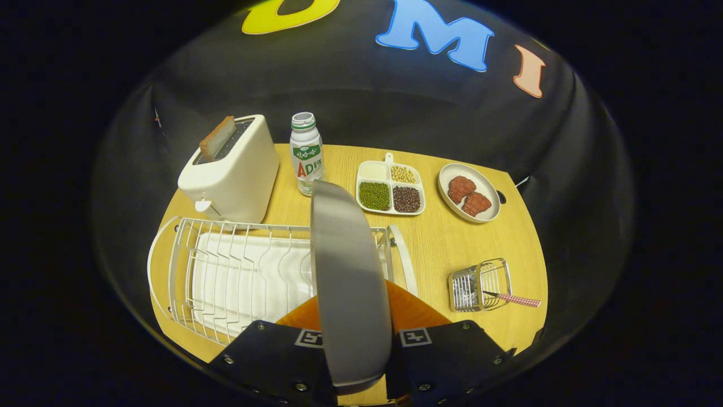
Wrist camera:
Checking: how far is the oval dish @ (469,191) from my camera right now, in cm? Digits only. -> 45.0
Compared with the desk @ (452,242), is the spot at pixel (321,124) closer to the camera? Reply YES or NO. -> NO.
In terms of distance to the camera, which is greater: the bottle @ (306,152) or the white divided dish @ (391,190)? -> white divided dish
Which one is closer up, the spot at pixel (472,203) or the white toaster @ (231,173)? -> white toaster @ (231,173)
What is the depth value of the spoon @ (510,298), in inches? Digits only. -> 8.1
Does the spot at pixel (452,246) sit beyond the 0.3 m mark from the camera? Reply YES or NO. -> YES.
